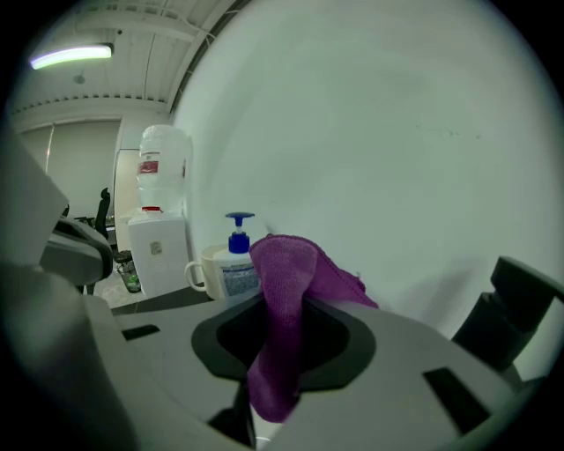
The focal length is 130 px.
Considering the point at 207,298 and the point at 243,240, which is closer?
the point at 243,240

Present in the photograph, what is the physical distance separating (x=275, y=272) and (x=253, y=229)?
158 millimetres

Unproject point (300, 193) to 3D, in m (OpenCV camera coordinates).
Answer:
(0.023, -0.041, 0.167)

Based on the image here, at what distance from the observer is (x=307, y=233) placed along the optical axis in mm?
166

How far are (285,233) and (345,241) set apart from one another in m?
0.08

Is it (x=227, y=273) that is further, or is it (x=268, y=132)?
(x=268, y=132)

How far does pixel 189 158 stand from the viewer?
548 millimetres

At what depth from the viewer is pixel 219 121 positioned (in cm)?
30.8

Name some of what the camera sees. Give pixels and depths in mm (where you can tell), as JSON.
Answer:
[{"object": "cloth", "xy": [286, 304], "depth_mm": 82}, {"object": "dispenser", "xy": [236, 262], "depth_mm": 170}, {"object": "water bottle", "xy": [162, 173]}]

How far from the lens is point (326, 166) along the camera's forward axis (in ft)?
0.46

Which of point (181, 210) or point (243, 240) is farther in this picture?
point (181, 210)

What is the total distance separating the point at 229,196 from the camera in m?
0.29

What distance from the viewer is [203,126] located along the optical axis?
40.8cm

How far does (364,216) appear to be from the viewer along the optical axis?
12.1 cm

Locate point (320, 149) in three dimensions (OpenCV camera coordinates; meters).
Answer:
(0.044, -0.090, 0.141)

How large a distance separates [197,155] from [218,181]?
273 mm

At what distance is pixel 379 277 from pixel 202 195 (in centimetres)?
51.5

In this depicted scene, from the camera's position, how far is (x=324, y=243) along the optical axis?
0.15 m
